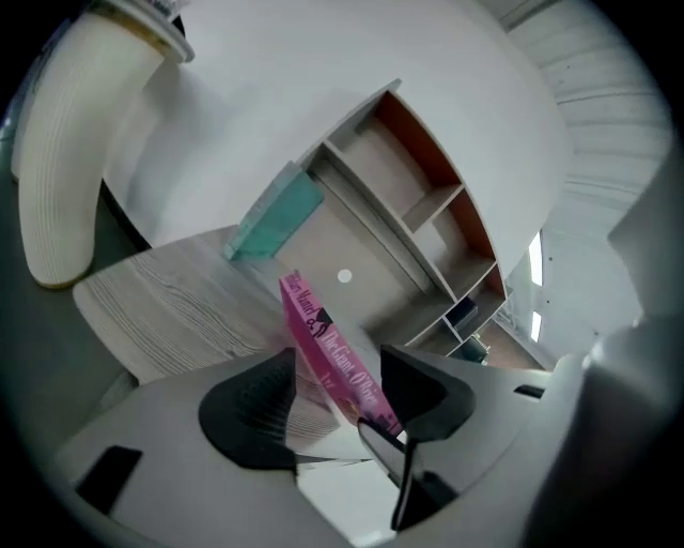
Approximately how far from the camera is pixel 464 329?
58.9 centimetres

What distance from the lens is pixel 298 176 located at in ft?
0.912

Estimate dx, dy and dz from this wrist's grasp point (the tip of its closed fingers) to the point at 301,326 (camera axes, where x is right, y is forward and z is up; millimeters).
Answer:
(-58, 92, -19)

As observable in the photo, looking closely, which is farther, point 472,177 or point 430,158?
point 472,177

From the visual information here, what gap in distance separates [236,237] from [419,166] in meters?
0.550

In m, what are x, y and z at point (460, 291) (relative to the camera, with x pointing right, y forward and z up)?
(0.414, 0.484, -0.069)

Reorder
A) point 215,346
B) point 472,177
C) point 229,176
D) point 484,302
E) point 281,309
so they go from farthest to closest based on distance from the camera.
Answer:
point 484,302 > point 472,177 > point 229,176 > point 281,309 > point 215,346

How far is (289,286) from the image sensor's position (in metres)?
0.209

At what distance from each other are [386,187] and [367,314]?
1.492 feet

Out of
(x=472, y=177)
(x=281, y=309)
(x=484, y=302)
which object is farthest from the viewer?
(x=484, y=302)

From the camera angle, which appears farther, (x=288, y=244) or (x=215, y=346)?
(x=288, y=244)

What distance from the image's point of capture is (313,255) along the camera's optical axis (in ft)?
1.670

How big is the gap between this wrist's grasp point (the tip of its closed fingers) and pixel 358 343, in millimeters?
445

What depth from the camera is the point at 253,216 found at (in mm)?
295

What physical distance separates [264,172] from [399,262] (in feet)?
1.677

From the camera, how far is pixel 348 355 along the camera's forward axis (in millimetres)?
157

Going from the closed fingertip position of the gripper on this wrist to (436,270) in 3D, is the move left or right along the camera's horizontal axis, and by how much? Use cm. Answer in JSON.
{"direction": "right", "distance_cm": 26.4}

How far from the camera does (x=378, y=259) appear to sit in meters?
0.531

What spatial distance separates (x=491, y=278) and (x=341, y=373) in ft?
2.440

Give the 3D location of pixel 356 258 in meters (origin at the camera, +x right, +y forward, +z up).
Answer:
(0.052, 0.525, 0.044)

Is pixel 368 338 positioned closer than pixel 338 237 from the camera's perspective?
No

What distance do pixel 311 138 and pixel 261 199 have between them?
26.5cm

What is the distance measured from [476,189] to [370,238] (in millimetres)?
462

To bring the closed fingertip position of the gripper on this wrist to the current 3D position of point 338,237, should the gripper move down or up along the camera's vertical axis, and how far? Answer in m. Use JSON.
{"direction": "up", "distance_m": 0.161}

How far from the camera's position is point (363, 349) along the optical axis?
0.506m

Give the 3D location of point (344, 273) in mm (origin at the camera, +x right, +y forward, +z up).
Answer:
(14, 543, -5)

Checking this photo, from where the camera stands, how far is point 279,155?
0.390 metres
